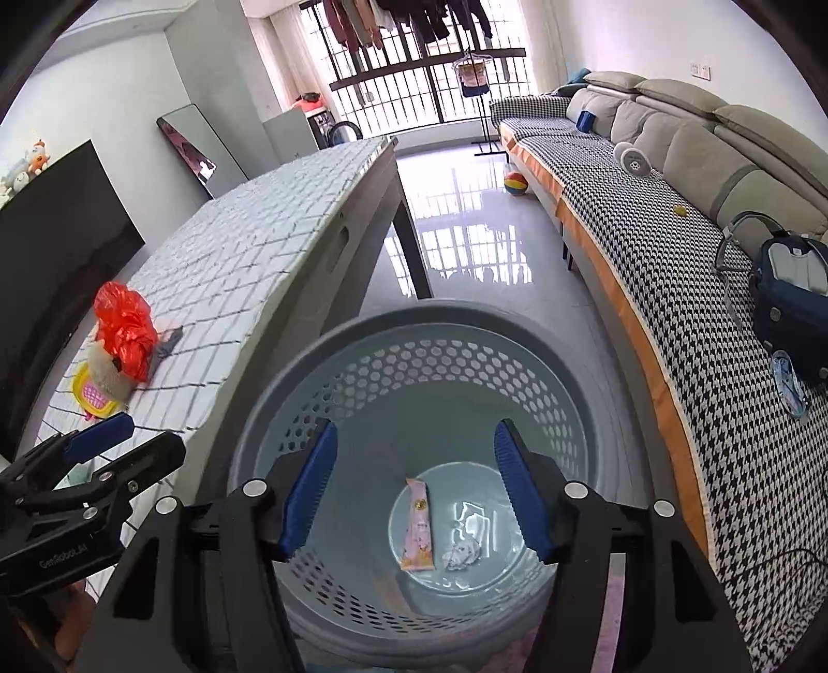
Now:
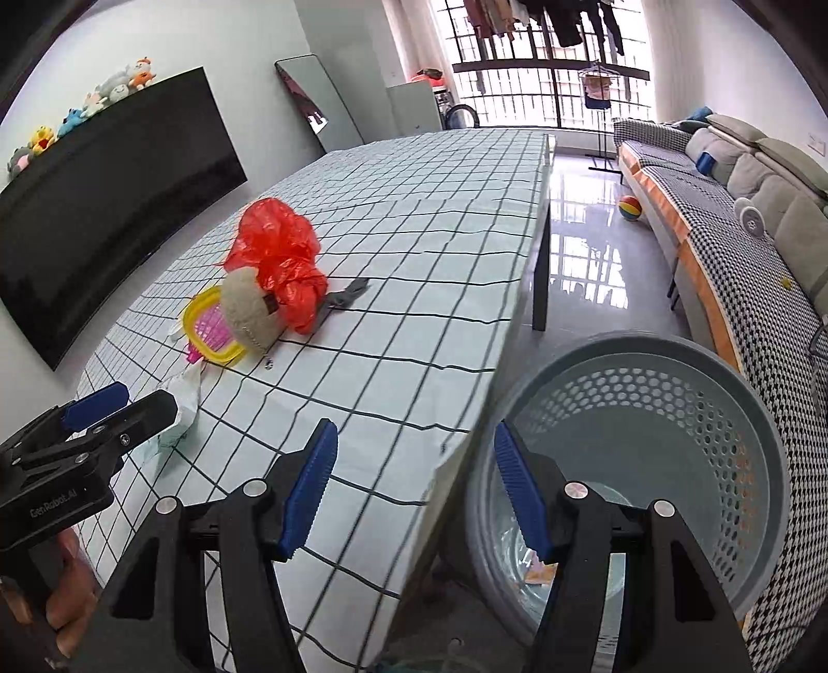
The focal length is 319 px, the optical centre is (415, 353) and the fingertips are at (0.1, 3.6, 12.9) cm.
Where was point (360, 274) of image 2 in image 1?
[181, 323]
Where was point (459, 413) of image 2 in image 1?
[200, 416]
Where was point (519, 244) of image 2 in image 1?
[291, 262]
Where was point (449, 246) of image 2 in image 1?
[241, 280]
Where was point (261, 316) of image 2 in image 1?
[112, 375]
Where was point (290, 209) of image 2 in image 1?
[123, 287]
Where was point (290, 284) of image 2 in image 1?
[123, 347]
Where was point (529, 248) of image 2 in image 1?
[304, 261]
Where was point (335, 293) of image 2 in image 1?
[159, 345]
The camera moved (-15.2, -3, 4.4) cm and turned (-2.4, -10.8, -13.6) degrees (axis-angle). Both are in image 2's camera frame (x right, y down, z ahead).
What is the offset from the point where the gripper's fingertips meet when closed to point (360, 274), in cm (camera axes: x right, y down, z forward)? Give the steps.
Same point in image 1: (181, 323)
Lens distortion: too large to triangulate
Depth ~ 32.0 cm
Right of the camera ~ -5.7 cm
Down from the camera ~ -8.2 cm
Offset = (right, down, depth) - fingertips = (-5.7, -8.2, 32.0) - (0.1, 3.6, 12.9) = (-5.8, -11.8, 19.1) cm
Between the fingers? no
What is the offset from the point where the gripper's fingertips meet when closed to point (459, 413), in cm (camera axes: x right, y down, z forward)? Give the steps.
Same point in image 1: (200, 416)
Lens distortion: too large to triangulate
Depth ~ 17.9 cm
Right of the camera = (x - centre x) * depth / focal length = (459 - 415) * 17.9 / 319 = 2.5 cm
Down from the camera = (y - centre y) * depth / focal length = (413 - 353) * 17.9 / 319 = 3.4 cm
Offset = (right, down, depth) - fingertips = (2.5, 3.4, 17.9) - (0.1, 3.6, 12.9) = (2.4, -0.2, 5.0) cm
Between the fingers? no
